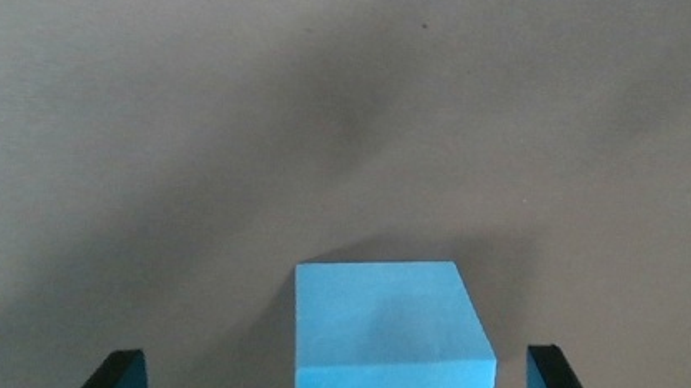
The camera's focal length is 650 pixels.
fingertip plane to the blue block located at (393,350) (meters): 0.023
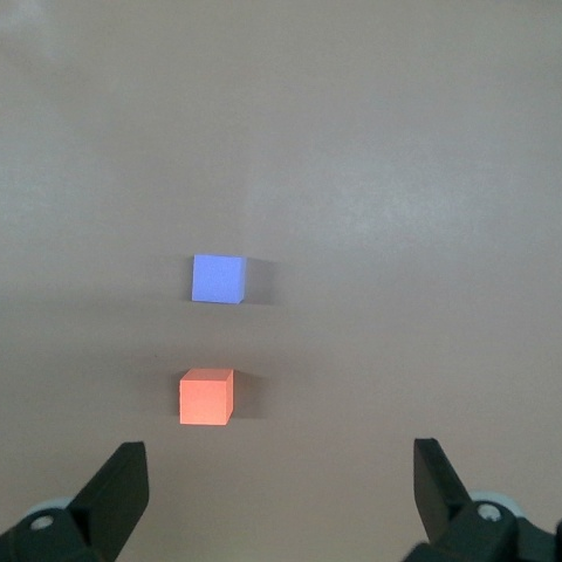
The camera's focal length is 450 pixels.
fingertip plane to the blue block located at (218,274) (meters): 0.421
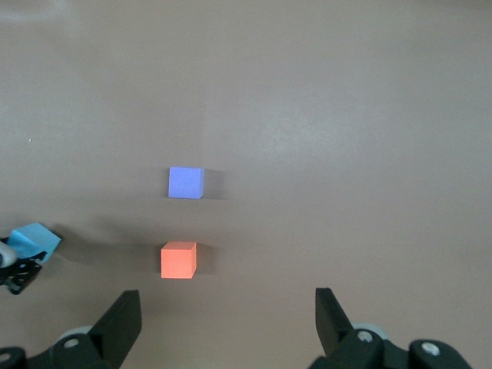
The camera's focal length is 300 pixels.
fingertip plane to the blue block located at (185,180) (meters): 0.421
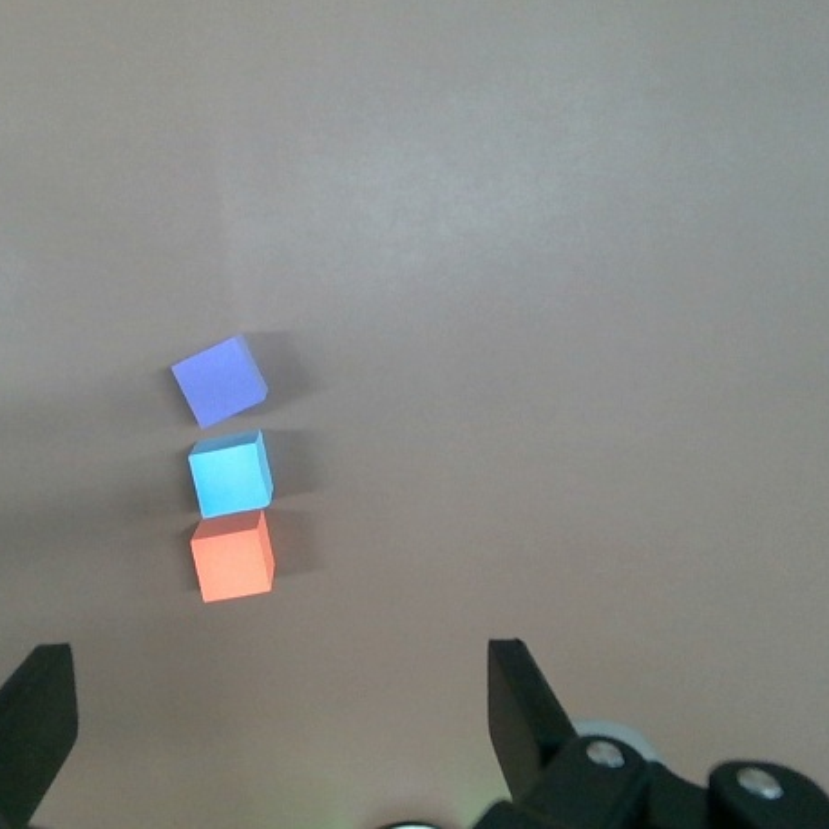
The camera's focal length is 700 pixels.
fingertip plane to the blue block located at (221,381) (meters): 0.437
